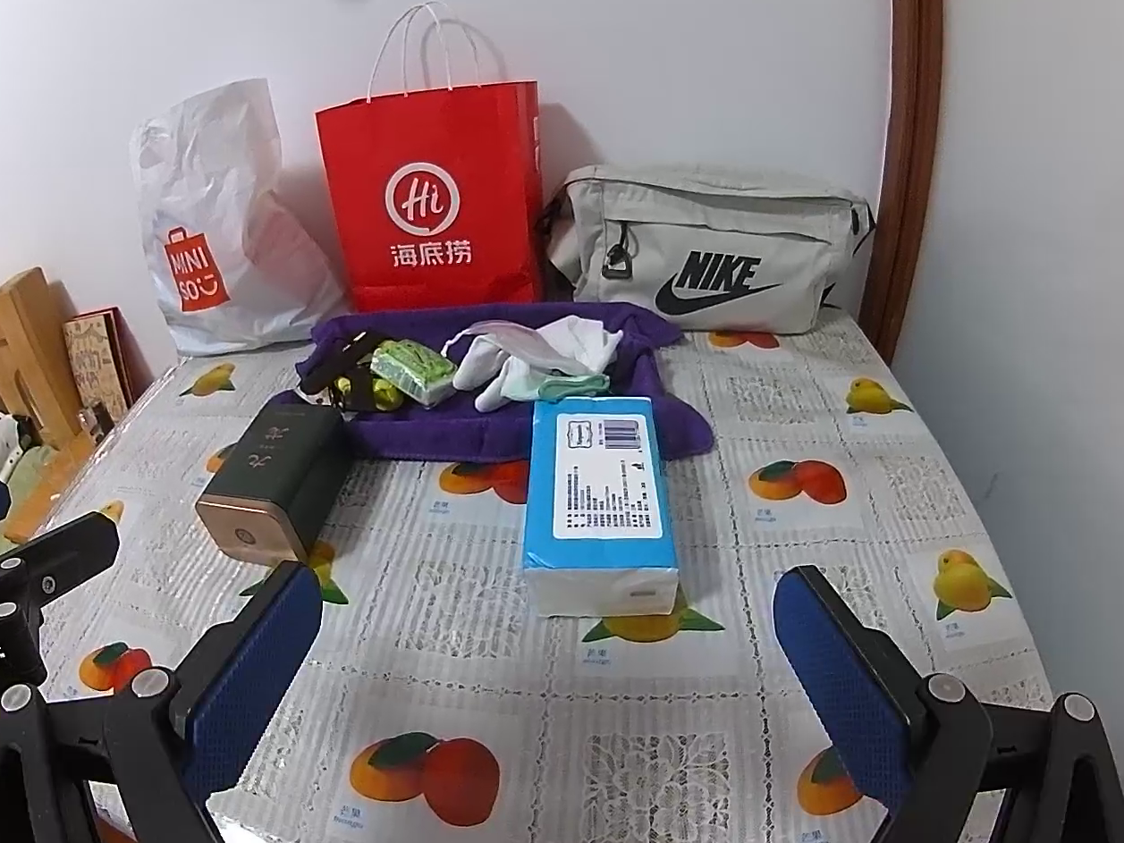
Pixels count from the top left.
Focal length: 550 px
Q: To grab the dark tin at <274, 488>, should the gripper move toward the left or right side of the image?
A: Left.
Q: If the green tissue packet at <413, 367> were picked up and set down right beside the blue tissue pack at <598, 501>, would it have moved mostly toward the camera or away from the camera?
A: Toward the camera.
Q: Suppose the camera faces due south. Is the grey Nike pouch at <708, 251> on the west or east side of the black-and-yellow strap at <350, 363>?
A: West.
